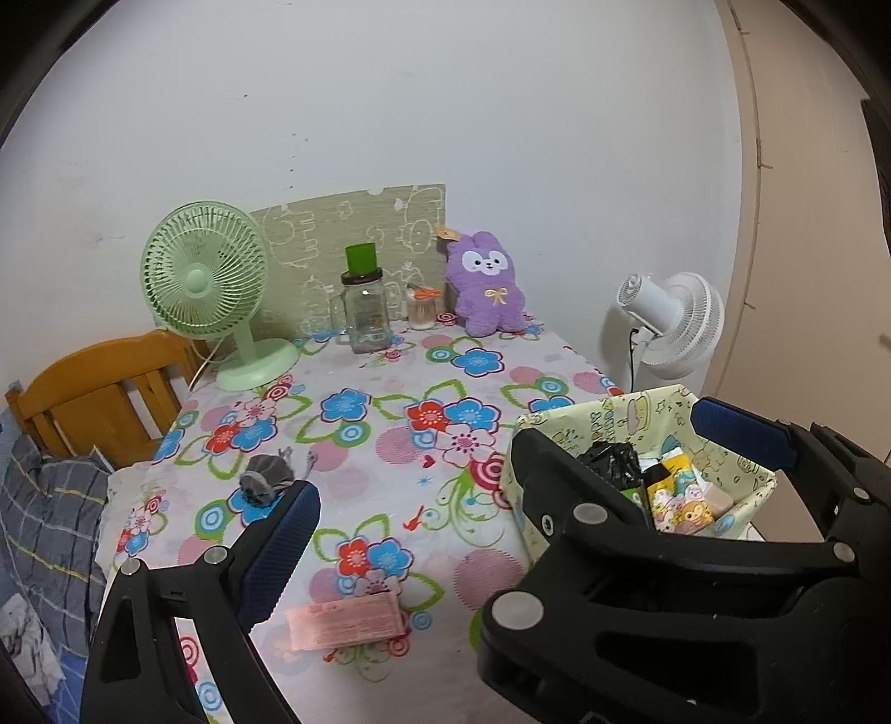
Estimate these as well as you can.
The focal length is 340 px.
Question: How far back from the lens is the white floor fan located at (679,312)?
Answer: Depth: 67.4 cm.

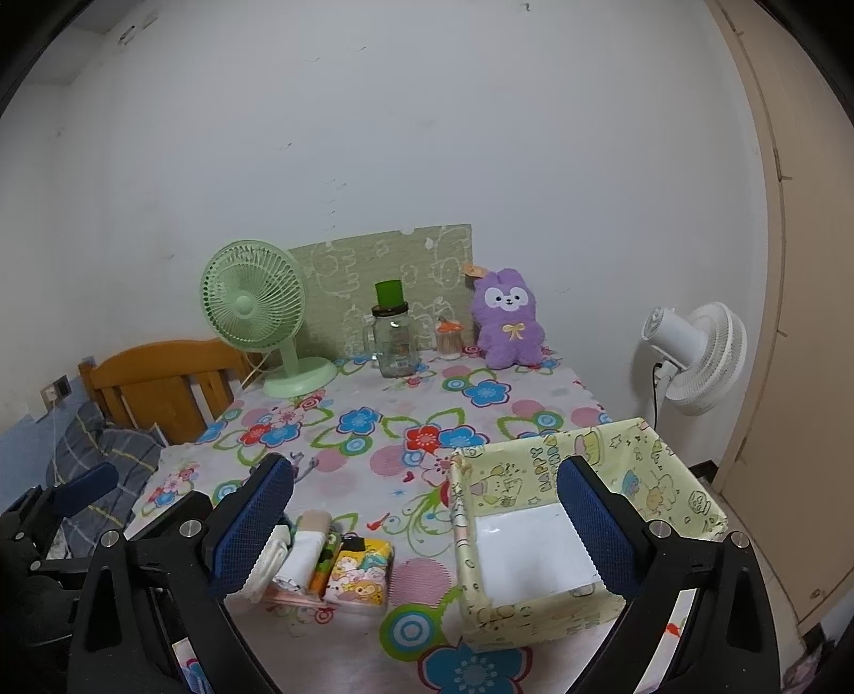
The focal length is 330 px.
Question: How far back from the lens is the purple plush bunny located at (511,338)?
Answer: Depth: 61.6 cm.

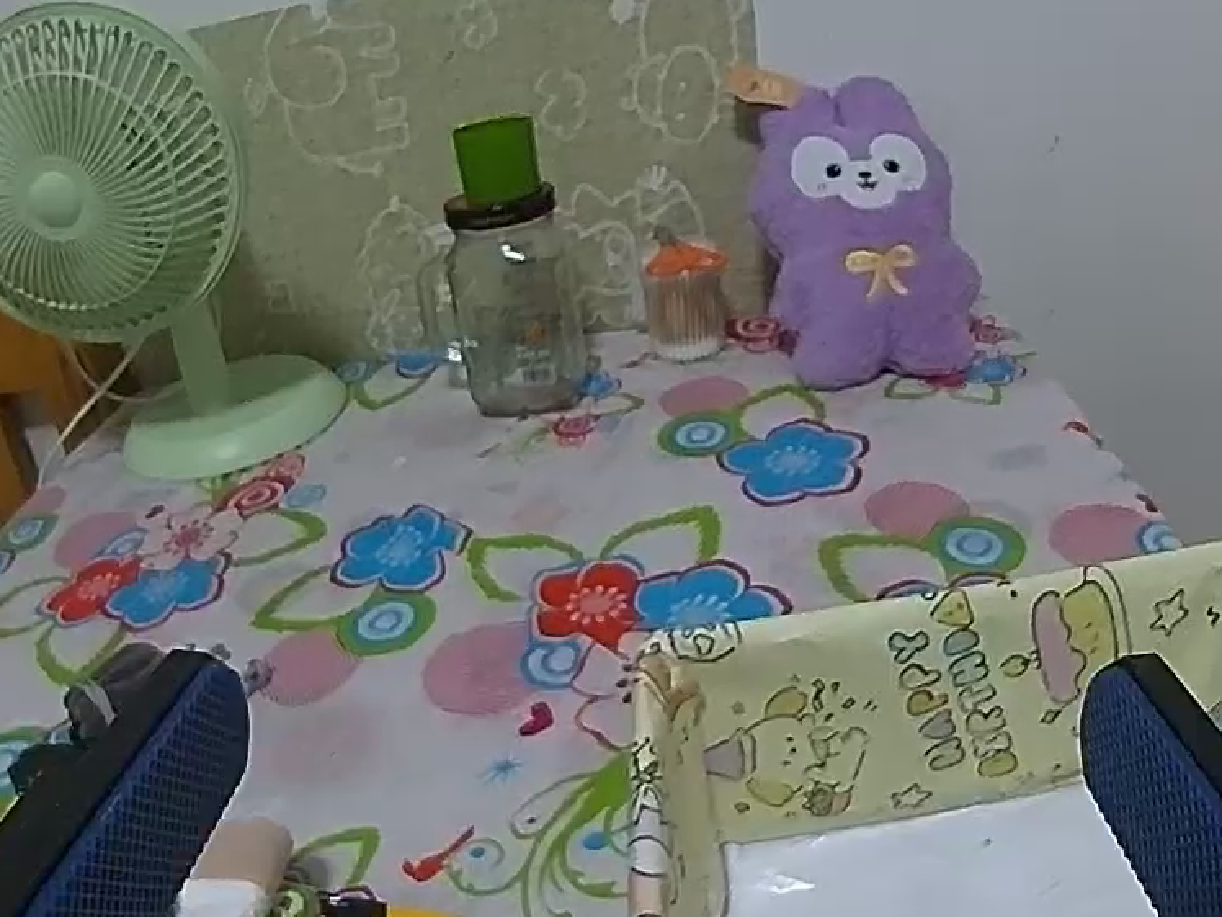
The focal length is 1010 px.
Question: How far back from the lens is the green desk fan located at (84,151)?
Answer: Depth: 49.3 cm.

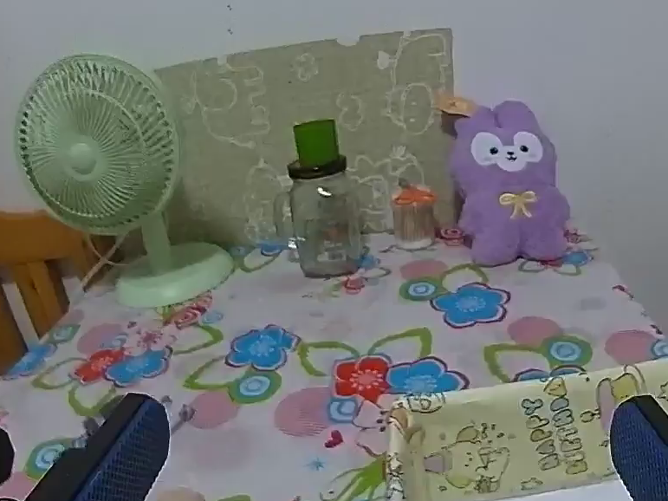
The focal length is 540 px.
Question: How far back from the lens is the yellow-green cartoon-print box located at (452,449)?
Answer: Depth: 28.1 cm.

